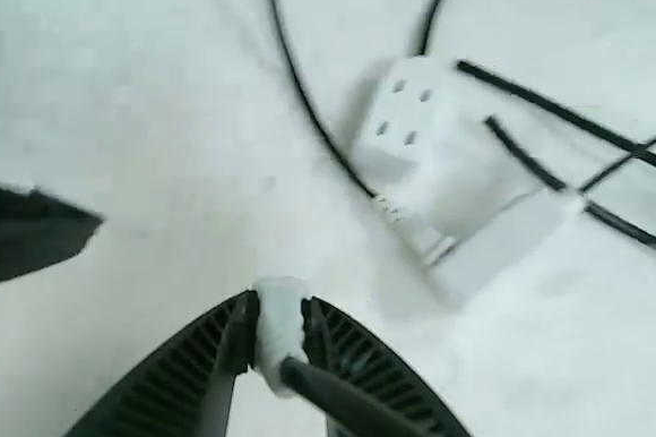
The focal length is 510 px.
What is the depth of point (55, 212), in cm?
8.8
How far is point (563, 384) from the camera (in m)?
0.196
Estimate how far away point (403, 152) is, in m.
0.197
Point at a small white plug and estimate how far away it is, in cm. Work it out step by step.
Location: (277, 341)
Edge pixels: (255, 337), (304, 337)
Size in pixels = 304 - 255 = 49 px
Physical size ≈ 1.2 cm
Depth = focal length * physical size / size in pixels = 510 * 1.2 / 49 = 12.5 cm
